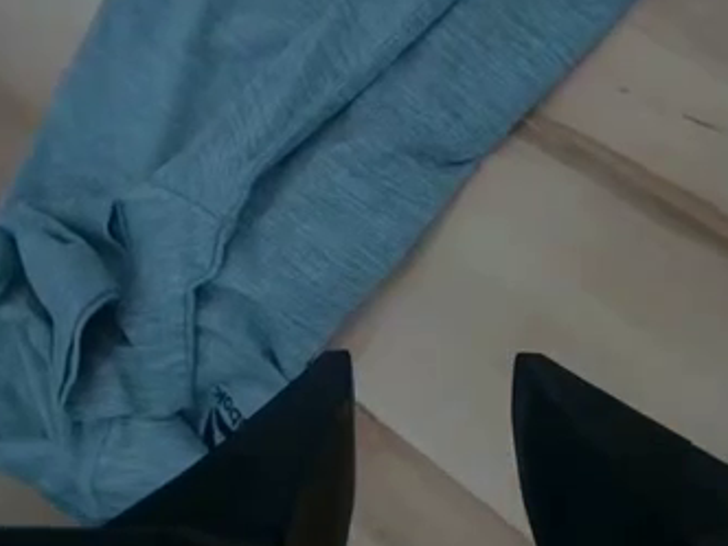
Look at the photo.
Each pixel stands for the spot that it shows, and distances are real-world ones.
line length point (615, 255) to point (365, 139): 0.110 metres
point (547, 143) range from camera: 0.275 metres
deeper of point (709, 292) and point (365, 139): point (365, 139)
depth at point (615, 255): 0.267 metres
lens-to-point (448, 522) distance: 0.297 metres
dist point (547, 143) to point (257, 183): 0.121 metres
